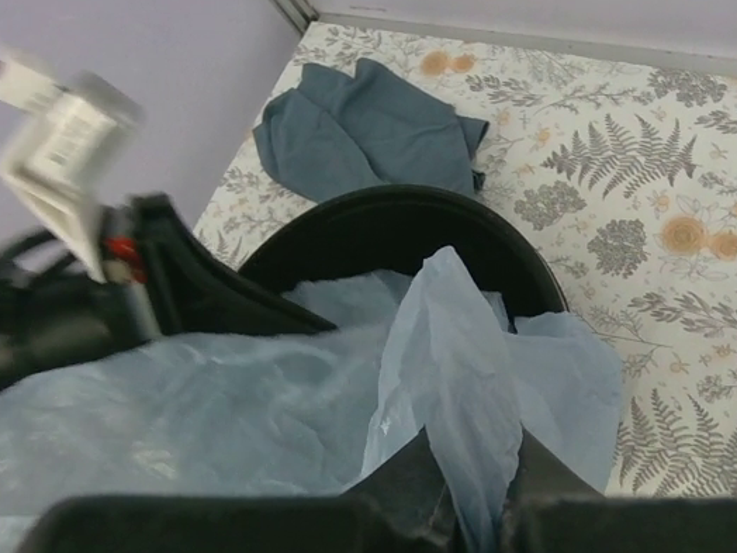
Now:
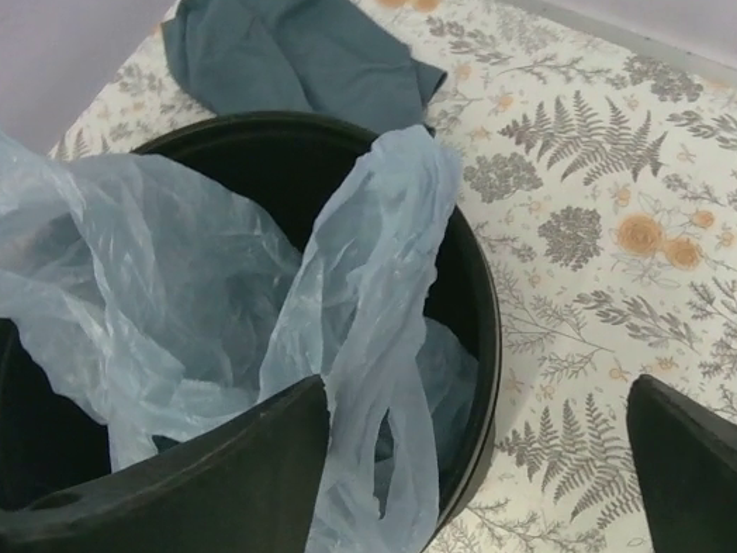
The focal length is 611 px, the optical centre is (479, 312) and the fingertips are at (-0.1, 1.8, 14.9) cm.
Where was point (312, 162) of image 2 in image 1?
[389, 222]
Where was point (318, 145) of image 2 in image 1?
[390, 208]
